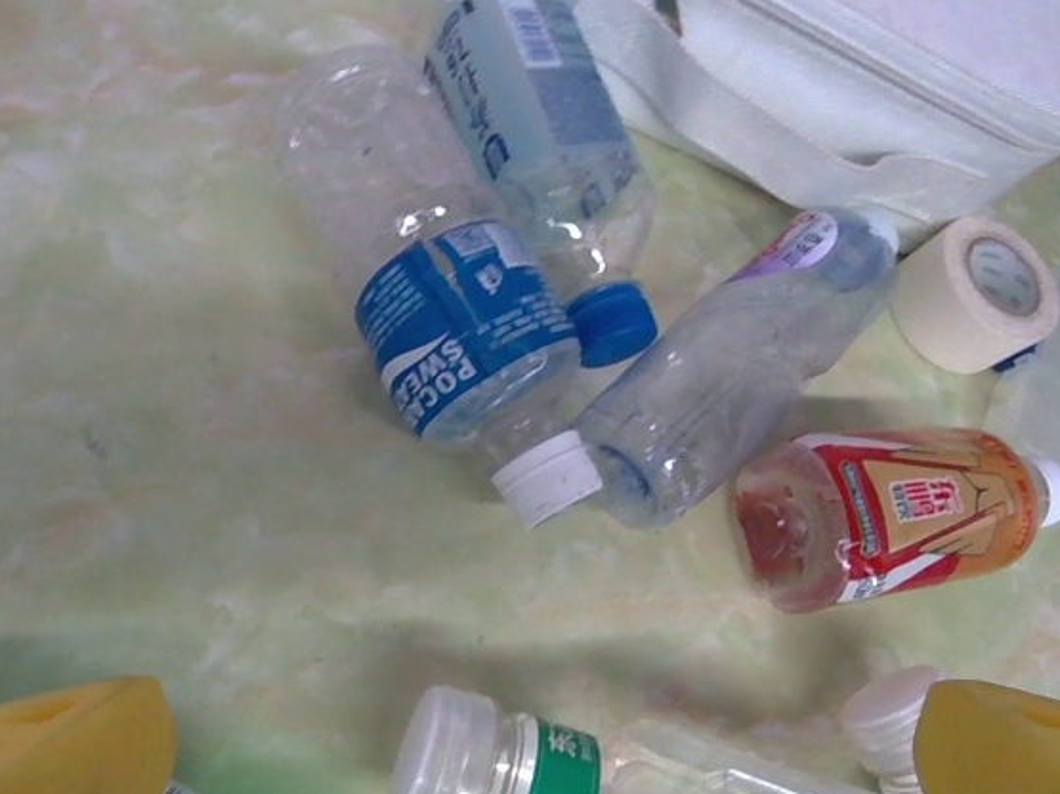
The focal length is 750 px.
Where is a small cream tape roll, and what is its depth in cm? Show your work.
Location: (976, 294)
Endpoints: (908, 341), (1038, 254)
Span in the image = √((1038 - 908)² + (341 - 254)²) = 156 px
Actual span ≈ 7.5 cm
Distance = focal length × actual span / span in the image = 750 × 7.5 / 156 = 36.1 cm
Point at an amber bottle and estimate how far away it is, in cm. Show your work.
Location: (887, 514)
Endpoints: (887, 432), (920, 587)
Span in the image = √((920 - 887)² + (587 - 432)²) = 158 px
Actual span ≈ 5.4 cm
Distance = focal length × actual span / span in the image = 750 × 5.4 / 158 = 25.6 cm
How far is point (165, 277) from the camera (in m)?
0.26
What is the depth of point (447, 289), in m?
0.22
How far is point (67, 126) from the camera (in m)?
0.27
